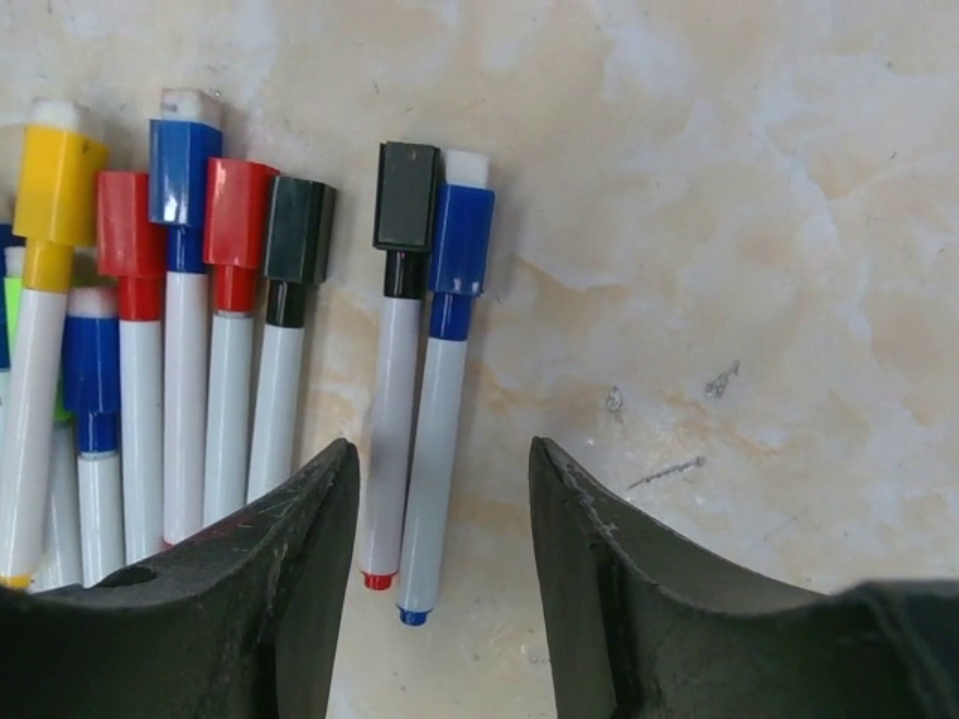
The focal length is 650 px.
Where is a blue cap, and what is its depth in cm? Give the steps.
Pixel: (466, 202)
Endpoints: (448, 339), (467, 188)
Size in the image = √((467 − 448)² + (339 − 188)²) = 152 px
Actual size ≈ 3.3 cm
Distance = focal length × actual size / size in the image = 650 × 3.3 / 152 = 14.1 cm
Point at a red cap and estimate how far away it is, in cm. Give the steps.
Pixel: (131, 238)
Endpoints: (131, 173), (131, 319)
Size in the image = 319 − 173 = 146 px
Actual size ≈ 3.3 cm
Distance = focal length × actual size / size in the image = 650 × 3.3 / 146 = 14.7 cm
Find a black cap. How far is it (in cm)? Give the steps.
Pixel: (303, 198)
Endpoints: (293, 282), (304, 179)
Size in the image = √((304 − 293)² + (282 − 179)²) = 104 px
Actual size ≈ 2.3 cm
Distance = focal length × actual size / size in the image = 650 × 2.3 / 104 = 14.4 cm
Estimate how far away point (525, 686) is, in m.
0.167
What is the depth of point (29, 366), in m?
0.144
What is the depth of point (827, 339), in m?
0.149
